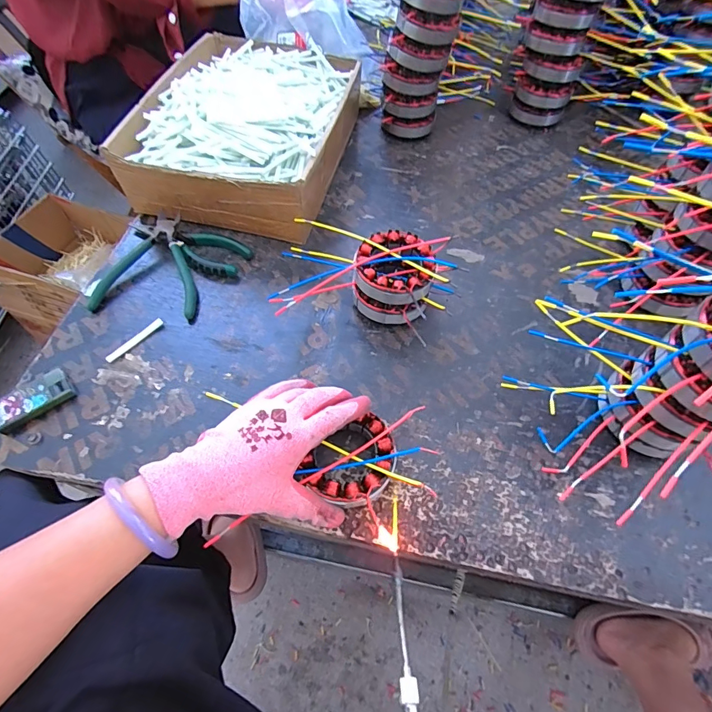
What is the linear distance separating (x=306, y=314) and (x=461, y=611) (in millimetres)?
679

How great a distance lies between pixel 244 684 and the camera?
74.7 cm

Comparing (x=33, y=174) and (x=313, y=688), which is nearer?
(x=313, y=688)

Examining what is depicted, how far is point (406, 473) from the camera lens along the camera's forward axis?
0.385 m

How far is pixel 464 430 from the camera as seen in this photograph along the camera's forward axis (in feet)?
1.334

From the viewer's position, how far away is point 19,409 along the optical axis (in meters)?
0.393

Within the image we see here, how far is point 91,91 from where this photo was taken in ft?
2.765

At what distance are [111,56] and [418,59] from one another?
0.611m

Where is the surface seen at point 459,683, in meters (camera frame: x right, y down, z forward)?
(0.184, 0.583, 0.745)

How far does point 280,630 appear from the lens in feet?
2.590

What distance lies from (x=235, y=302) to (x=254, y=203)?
0.387ft

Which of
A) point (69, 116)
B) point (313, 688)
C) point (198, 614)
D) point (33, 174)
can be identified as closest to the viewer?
point (198, 614)

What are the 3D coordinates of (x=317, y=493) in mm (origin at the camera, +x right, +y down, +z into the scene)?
(-31, 111, 339)

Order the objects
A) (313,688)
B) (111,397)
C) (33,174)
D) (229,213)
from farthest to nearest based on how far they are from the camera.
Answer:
(33,174)
(313,688)
(229,213)
(111,397)

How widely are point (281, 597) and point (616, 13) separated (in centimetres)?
109.5

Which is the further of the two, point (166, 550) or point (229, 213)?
point (229, 213)

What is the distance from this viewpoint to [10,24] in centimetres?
90.1

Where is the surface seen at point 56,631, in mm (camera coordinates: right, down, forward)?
(-186, 171, 261)

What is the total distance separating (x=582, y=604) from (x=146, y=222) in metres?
0.853

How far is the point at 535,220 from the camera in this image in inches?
22.59

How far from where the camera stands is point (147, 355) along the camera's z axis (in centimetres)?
43.8

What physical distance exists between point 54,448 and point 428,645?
2.374 ft

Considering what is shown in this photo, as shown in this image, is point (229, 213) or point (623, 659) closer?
point (229, 213)
